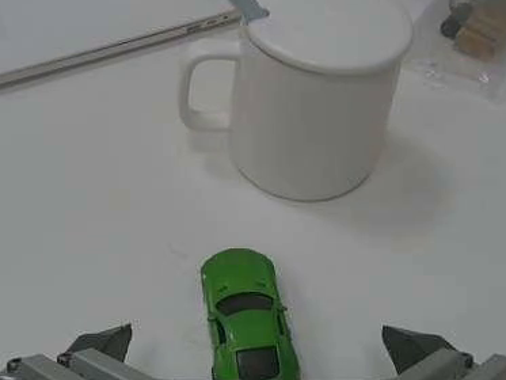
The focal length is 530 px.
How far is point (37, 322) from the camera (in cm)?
26.0
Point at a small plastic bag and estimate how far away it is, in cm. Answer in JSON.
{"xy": [475, 26], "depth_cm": 40.2}
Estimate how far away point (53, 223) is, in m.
0.296
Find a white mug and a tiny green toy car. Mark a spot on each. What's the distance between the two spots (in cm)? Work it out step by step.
White mug: pixel (318, 64), depth ≈ 24.0 cm
Tiny green toy car: pixel (248, 331), depth ≈ 23.5 cm
Difference in the image plane ≈ 12.4 cm
Depth difference = 24.0 - 23.5 = 0.5 cm
Distance = √(difference in the image plane² + depth difference²) = √(12.4² + 0.5²) = 12.4 cm
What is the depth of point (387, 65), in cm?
24.8
